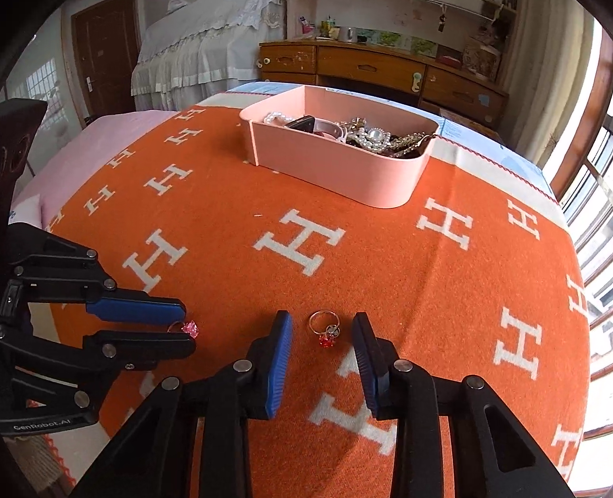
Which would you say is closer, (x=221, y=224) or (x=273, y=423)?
(x=273, y=423)

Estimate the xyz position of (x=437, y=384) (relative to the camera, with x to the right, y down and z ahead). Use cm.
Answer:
(4.5, 4.7, 6.6)

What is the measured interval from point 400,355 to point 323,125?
0.230 m

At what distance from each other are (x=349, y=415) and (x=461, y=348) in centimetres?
7.6

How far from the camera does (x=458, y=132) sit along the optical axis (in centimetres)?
30.8

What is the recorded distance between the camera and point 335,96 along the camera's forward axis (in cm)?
25.3

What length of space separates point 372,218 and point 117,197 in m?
0.272

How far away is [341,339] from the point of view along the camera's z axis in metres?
0.122

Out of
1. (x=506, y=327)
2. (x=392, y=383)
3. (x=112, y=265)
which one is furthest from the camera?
(x=112, y=265)

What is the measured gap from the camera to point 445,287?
0.456ft

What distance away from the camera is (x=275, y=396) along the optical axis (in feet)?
0.224

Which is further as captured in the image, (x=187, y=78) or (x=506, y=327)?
(x=187, y=78)

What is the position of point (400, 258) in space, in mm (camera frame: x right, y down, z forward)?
(63, 6, 154)

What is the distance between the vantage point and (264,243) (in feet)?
0.537

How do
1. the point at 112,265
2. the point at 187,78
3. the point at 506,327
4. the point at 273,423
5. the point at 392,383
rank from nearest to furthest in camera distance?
1. the point at 392,383
2. the point at 273,423
3. the point at 506,327
4. the point at 112,265
5. the point at 187,78

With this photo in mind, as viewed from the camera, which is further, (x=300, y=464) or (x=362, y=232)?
(x=362, y=232)

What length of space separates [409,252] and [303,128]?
161mm

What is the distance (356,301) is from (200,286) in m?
0.097

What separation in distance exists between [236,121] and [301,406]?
0.344 metres

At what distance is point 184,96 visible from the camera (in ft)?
4.083

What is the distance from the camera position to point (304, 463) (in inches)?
3.21

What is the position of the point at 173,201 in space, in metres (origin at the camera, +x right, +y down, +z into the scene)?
(-0.123, -0.045, 0.198)

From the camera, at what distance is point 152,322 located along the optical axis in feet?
0.373
